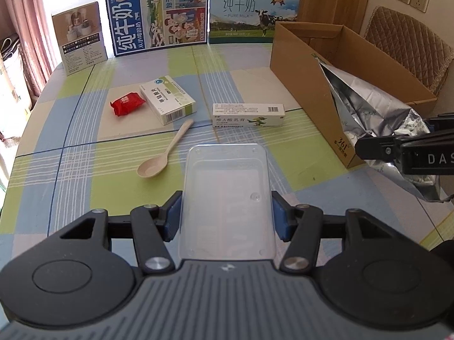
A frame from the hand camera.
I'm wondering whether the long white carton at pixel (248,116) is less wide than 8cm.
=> yes
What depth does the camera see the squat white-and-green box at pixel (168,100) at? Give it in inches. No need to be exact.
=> 17in
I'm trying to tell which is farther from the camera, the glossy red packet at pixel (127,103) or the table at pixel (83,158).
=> the glossy red packet
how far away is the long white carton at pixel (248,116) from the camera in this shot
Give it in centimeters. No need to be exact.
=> 40cm
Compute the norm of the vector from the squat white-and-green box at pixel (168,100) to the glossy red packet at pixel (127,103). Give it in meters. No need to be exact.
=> 0.08m
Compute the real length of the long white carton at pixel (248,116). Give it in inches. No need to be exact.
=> 5in
